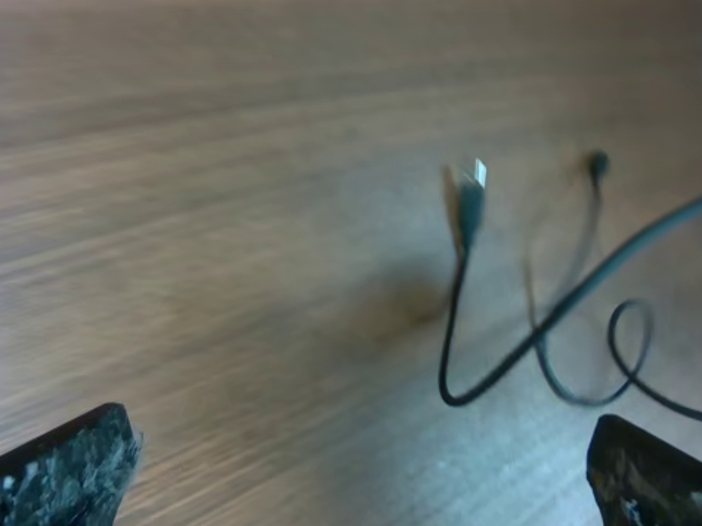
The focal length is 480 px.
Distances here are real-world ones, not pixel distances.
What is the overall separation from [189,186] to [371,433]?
0.496 feet

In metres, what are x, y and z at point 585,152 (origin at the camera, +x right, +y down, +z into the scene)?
(0.174, -0.081, 0.346)

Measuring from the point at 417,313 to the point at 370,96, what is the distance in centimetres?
12.3

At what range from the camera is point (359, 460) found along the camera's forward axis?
0.24 metres

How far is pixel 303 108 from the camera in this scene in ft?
0.81

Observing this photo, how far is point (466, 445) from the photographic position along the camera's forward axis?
0.28 metres

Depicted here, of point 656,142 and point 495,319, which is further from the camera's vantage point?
point 656,142

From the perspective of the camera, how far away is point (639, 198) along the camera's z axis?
371mm

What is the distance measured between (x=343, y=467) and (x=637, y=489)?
182mm

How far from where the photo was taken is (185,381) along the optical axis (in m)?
0.21

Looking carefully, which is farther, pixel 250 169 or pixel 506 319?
pixel 506 319

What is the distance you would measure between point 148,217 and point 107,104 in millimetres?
51

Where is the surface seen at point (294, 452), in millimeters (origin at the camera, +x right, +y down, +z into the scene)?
(-26, 90, 229)

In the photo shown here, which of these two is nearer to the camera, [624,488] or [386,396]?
[624,488]

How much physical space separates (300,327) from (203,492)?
0.274ft

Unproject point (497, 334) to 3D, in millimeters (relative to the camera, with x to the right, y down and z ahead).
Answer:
(90, 44, 292)

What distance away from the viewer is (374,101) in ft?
0.87

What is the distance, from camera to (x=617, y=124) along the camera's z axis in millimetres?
366

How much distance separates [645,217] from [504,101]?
0.537 ft

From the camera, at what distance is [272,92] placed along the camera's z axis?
239mm

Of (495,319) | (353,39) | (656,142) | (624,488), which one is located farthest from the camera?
(656,142)

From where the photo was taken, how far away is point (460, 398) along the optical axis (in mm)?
276

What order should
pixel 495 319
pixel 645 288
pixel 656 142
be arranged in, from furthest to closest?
pixel 656 142 → pixel 645 288 → pixel 495 319
